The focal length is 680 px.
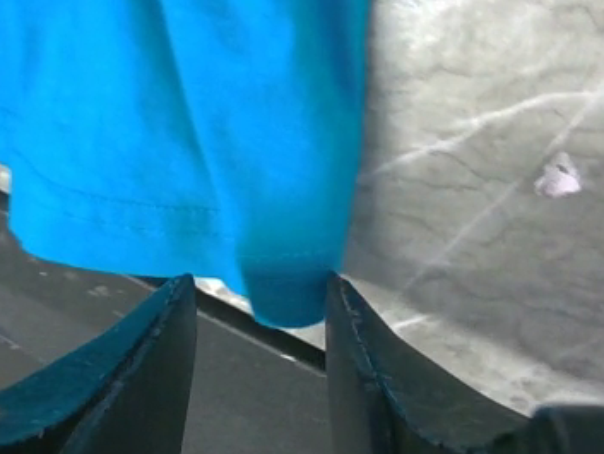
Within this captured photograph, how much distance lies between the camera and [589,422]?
0.034m

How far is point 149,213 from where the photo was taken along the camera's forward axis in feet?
0.515

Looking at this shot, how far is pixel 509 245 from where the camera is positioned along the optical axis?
0.140 m

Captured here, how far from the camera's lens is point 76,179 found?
159 mm

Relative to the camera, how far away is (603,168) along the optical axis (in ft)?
0.403

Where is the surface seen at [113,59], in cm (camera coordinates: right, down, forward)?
(-4.0, -3.6, 14.2)

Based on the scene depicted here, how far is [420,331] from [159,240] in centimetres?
6.6

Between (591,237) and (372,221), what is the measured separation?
46 mm

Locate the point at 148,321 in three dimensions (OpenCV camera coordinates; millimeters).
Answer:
(-26, 16, 112)

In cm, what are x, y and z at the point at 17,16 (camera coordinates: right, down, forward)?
(-6.8, -5.0, 15.6)

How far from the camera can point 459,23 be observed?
0.397ft

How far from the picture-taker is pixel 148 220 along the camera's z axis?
0.518ft

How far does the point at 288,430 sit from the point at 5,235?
11.4 cm

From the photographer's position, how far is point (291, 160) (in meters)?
0.138

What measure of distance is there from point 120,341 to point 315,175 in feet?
0.181

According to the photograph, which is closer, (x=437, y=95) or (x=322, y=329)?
(x=437, y=95)

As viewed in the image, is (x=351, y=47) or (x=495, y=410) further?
(x=351, y=47)

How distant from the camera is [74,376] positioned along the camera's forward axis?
3.49 inches

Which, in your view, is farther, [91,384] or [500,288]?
[500,288]

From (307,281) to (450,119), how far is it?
49 mm

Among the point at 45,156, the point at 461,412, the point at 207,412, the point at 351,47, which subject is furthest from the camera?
the point at 207,412

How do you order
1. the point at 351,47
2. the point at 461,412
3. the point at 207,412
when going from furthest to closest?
the point at 207,412
the point at 351,47
the point at 461,412

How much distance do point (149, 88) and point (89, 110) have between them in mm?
18
